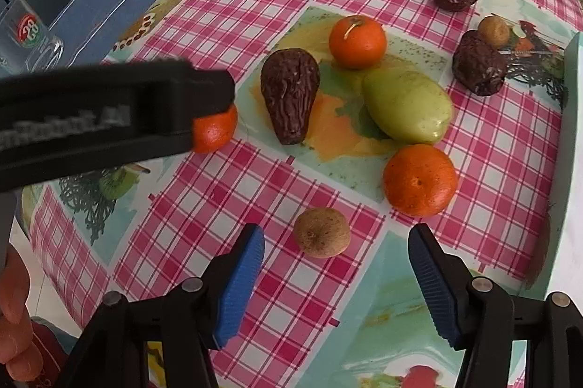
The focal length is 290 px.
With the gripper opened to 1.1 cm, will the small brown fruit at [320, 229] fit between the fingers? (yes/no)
no

